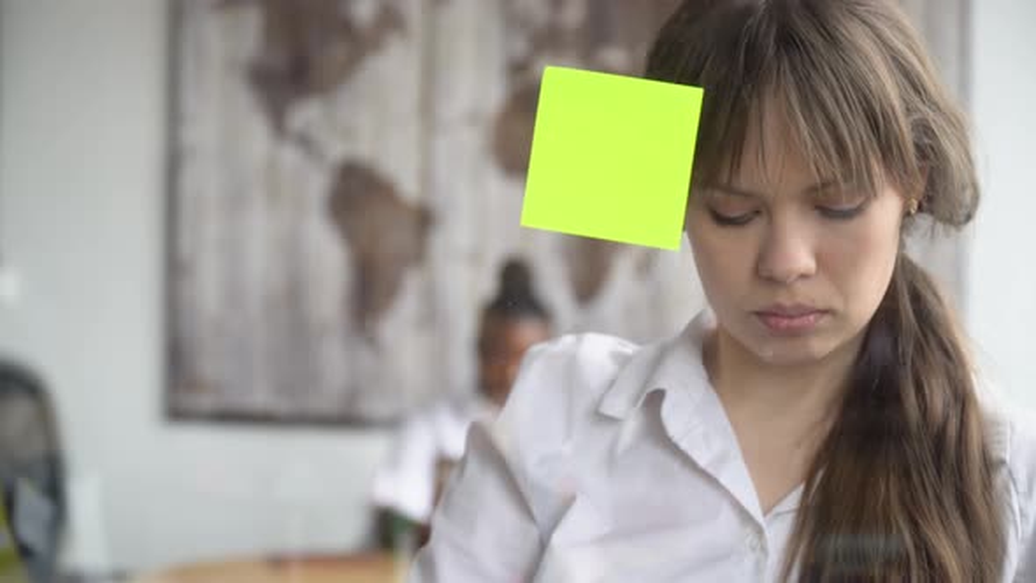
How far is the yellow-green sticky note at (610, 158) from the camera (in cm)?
161.4
